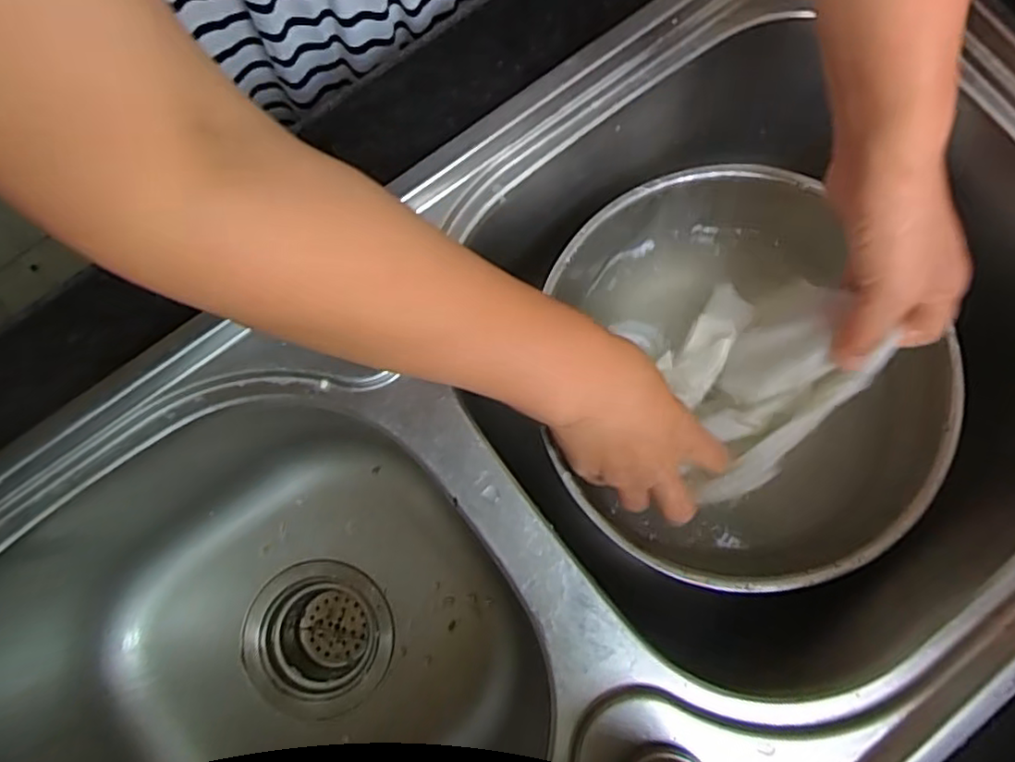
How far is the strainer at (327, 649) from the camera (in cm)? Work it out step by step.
Edge pixels: (318, 560), (318, 719)
Physical span: about 12.2 cm
Span in the image = 719 - 560 = 159 px
Focal length: about 640 px
Distance = focal length * physical span / span in the image = 640 * 12.2 / 159 = 49.1 cm
